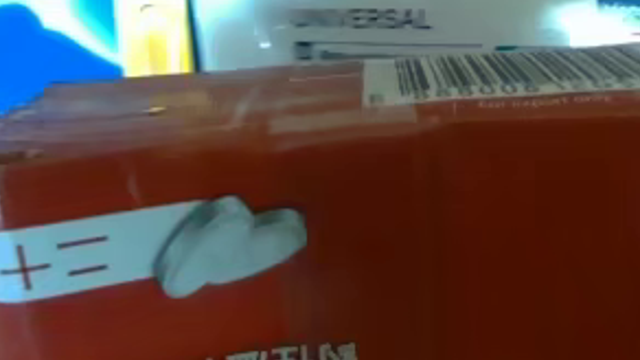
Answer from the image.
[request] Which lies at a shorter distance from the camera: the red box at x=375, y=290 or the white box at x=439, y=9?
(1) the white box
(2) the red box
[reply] 2
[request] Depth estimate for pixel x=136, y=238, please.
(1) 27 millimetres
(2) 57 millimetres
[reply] 2
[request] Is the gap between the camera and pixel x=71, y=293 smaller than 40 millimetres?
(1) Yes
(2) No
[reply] 2
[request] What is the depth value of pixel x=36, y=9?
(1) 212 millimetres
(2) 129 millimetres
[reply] 2
